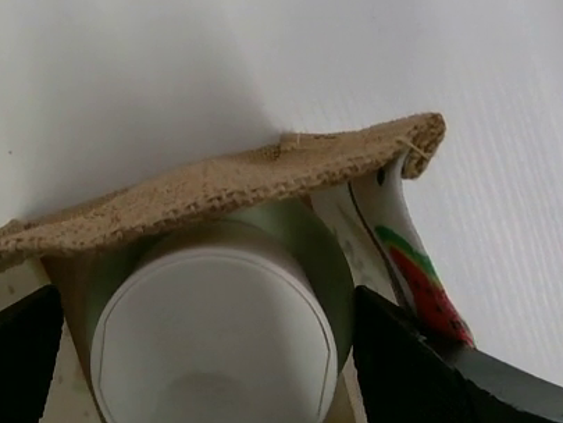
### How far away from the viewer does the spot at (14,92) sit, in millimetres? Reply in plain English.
It's 237 millimetres away.

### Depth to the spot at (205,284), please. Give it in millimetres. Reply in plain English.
I'd say 97 millimetres.

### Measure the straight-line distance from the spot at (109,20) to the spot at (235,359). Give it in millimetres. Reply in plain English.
Roughly 194 millimetres in a straight line.

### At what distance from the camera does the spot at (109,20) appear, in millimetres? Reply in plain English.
240 millimetres, roughly.

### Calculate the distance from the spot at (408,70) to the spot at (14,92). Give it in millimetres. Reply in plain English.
I'd say 181 millimetres.

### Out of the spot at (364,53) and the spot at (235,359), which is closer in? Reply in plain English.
The spot at (235,359) is closest.

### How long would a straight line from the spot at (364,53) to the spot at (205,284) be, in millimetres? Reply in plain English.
Roughly 188 millimetres.

